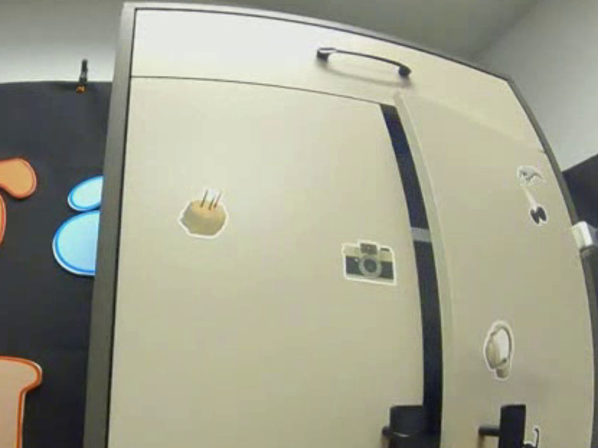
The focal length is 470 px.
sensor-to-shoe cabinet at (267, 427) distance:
29.9 centimeters
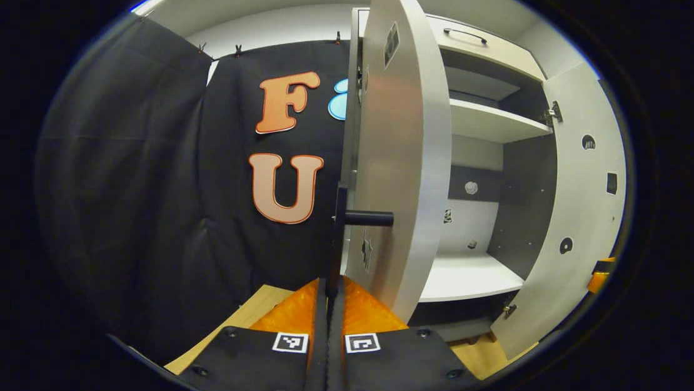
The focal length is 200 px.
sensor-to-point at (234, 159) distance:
74.6 centimeters
